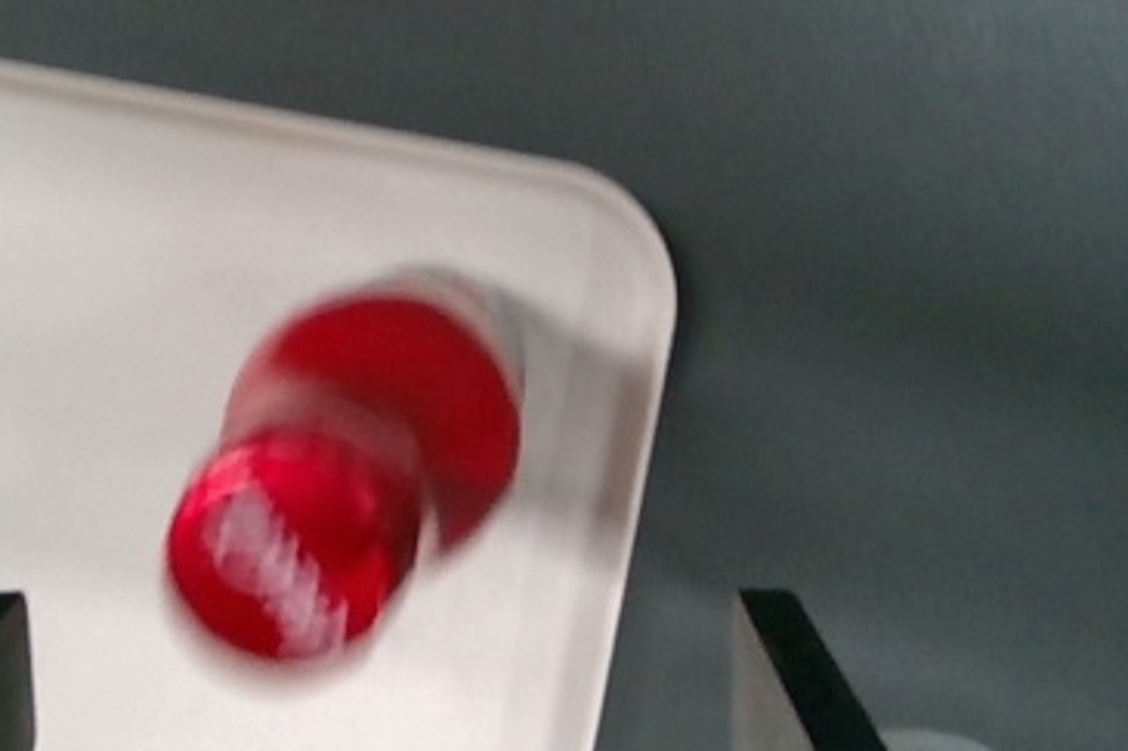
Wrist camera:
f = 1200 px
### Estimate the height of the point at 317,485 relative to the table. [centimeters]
Its height is 13.4 centimeters.

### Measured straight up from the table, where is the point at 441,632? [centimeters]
Its height is 0.0 centimeters.

